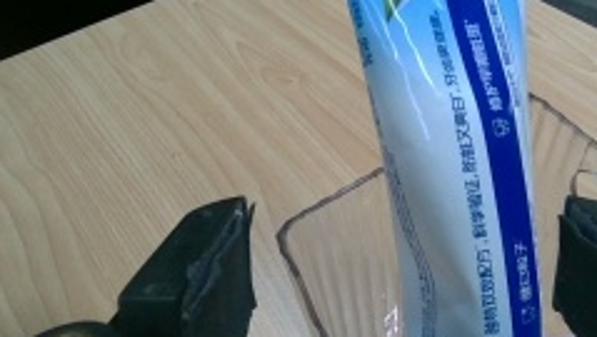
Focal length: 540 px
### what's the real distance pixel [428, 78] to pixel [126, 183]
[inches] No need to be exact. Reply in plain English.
About 9 in.

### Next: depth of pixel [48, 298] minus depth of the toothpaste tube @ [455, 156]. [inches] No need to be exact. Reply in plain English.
Pixel [48, 298] is farther by 6 in.

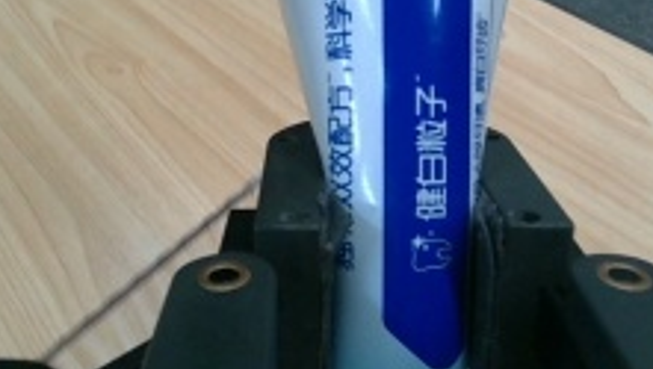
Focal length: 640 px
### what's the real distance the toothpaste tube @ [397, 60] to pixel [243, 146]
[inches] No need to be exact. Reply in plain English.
About 9 in.

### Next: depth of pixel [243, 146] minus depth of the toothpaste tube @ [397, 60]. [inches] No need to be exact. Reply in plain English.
Pixel [243, 146] is farther by 9 in.

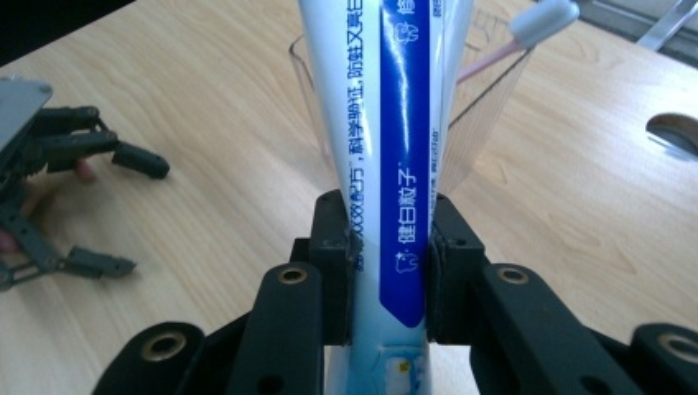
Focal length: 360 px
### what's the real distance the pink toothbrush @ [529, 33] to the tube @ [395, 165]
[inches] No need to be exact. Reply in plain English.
About 6 in.

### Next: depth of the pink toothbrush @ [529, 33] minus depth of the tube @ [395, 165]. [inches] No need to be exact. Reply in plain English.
The pink toothbrush @ [529, 33] is farther by 4 in.

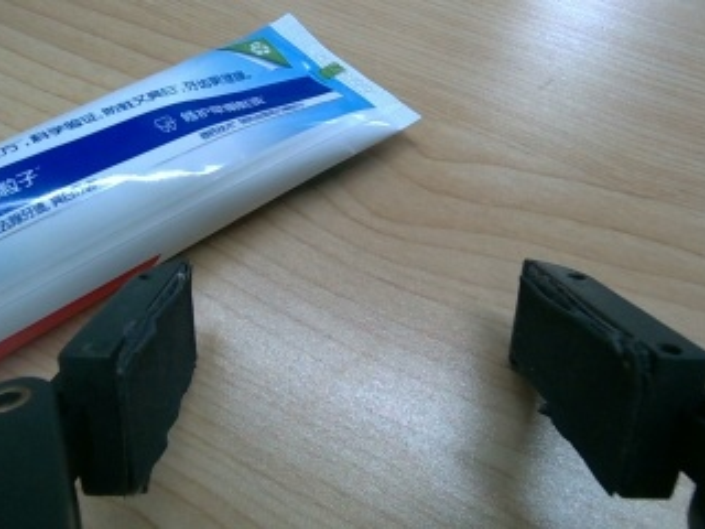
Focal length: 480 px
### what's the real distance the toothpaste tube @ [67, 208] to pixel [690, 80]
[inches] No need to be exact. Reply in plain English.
About 7 in.

